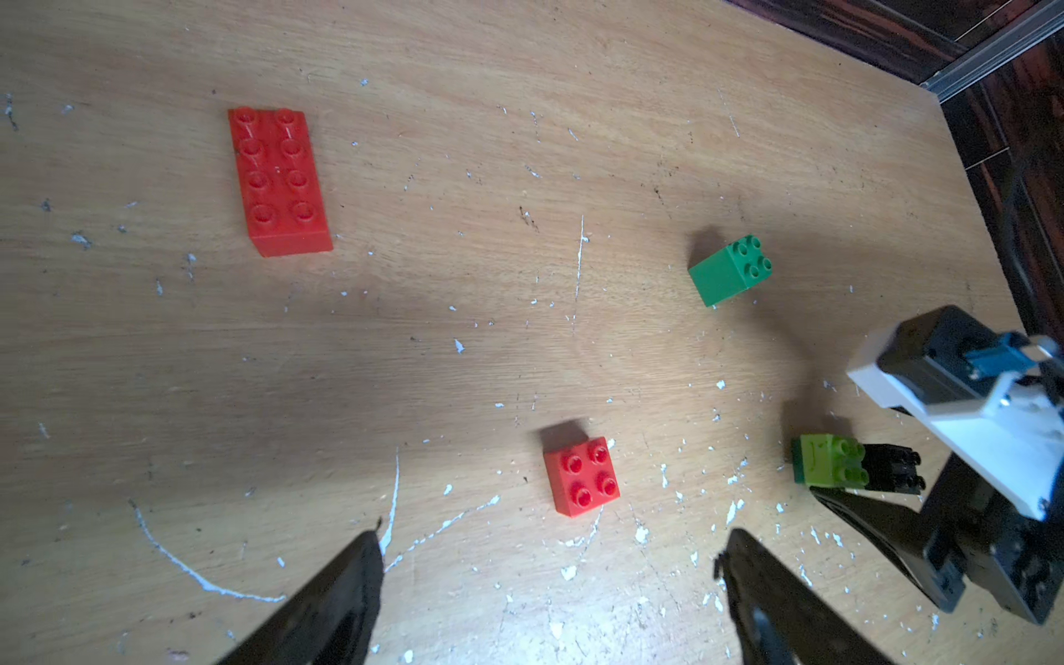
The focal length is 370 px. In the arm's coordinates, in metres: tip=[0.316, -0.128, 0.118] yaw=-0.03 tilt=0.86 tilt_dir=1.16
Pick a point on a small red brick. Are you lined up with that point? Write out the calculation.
Small red brick: pixel (581, 475)
Where the gripper would land, going straight down: (460, 505)
Error right in the image ~ 0.060 m
Error up in the image ~ 0.014 m
Image right, in the arm's axes = (cos(yaw), sin(yaw)) = (cos(-0.03), sin(-0.03)) = (1.000, -0.030)
Image up, in the arm's axes = (-sin(yaw), cos(yaw)) = (0.030, 1.000)
Move = error right * image right + error up * image up = 0.060 * (1.000, -0.030) + 0.014 * (0.030, 1.000) = (0.060, 0.012) m
New position = tip + move = (0.316, -0.128) + (0.060, 0.012) = (0.376, -0.116) m
Distance to move = sqrt(0.060**2 + 0.012**2) = 0.061 m
Lined up (within 0.02 m)? 0.061 >= 0.02, so no
